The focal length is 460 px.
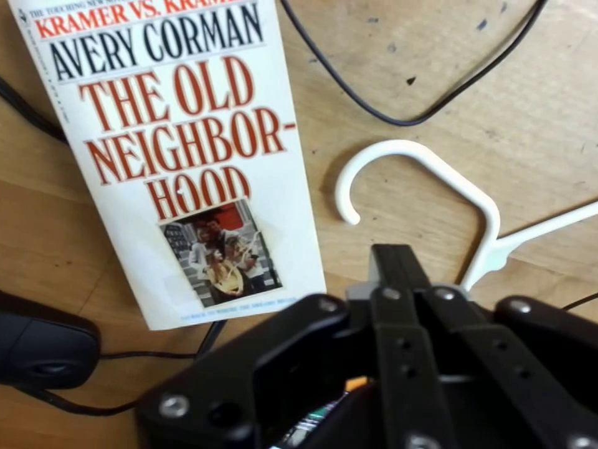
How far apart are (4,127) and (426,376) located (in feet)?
0.779

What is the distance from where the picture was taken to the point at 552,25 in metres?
0.219

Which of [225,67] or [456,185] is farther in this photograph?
[456,185]

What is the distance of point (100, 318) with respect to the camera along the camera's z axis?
0.296 meters

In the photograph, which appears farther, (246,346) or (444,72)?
(444,72)

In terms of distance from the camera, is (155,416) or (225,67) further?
(225,67)

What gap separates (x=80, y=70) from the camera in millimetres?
200

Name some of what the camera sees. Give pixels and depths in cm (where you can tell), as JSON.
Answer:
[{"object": "book", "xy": [184, 156], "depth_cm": 22.0}, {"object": "white hanger", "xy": [428, 163]}, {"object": "black mouse", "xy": [7, 337], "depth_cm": 26.5}]

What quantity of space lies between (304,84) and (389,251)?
0.354 feet

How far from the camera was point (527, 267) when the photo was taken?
29.2 cm

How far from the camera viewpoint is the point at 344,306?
12.1 centimetres

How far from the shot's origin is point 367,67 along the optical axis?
22.4 centimetres

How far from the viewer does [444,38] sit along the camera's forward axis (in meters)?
0.219

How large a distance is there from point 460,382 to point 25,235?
0.255 metres

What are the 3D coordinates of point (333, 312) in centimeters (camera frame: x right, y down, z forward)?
(0.9, 2.3, 11.7)

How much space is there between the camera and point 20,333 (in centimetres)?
26.7

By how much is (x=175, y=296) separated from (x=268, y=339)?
0.164m

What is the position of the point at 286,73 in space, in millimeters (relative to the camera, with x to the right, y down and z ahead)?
(-6, -68, 206)
